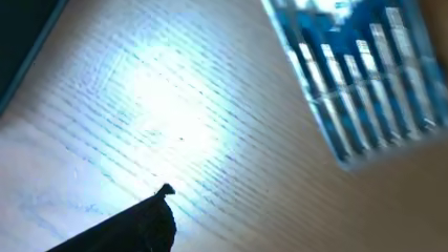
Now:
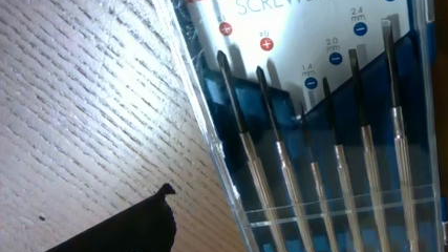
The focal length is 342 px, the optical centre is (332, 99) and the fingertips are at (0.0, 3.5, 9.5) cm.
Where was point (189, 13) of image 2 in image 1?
out of view
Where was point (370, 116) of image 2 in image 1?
[379, 17]
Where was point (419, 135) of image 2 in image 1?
[408, 23]
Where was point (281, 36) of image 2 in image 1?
out of view
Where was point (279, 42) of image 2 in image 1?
out of view
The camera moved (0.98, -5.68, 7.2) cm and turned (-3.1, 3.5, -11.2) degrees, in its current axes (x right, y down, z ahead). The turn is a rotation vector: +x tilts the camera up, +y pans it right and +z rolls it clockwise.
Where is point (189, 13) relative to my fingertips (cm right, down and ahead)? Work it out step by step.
In image 1: out of view, so can't triangulate
Estimated depth ~ 10.6 cm
Right of the camera = (x - centre x) * depth / focal length = (189 - 332) * 10.6 / 342 = -4.4 cm
Down from the camera = (y - centre y) * depth / focal length = (13 - 99) * 10.6 / 342 = -2.7 cm
From the fingertips = (right, down, depth) - fingertips = (-4.4, -2.7, 10.6) - (0.0, 3.5, 9.5) = (-4.4, -6.2, 1.1) cm
Would closing now pinch that exact spot? no
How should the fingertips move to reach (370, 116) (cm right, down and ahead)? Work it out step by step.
In image 1: (379, 17)
Lens distortion: small
Corrected for the turn = (379, 17) rotated by (3.1, -3.5, 11.2) degrees = (375, 7)
Parallax in y = 7 - 116 = -109 px
Pixels from centre = 7 - 99 = -92 px
Depth = (focal length * move down - pixels from centre * move ahead) / parallax = (342 * (-5.68) - (-92) * 7.2) / (-109) = (-1942.56 - (-662.4)) / (-109) = -1280.16 / (-109) = 11.7 cm
Right of the camera = (x - centre x) * depth / focal length = (370 - 332) * 11.7 / 342 = 1.3 cm
Down from the camera = (y - centre y) * depth / focal length = (116 - 99) * 11.7 / 342 = 0.6 cm
From the fingertips = (right, down, depth) - fingertips = (1.3, 0.6, 11.7) - (0.0, 3.5, 9.5) = (1.3, -2.9, 2.2) cm
Would closing now pinch that exact spot? no
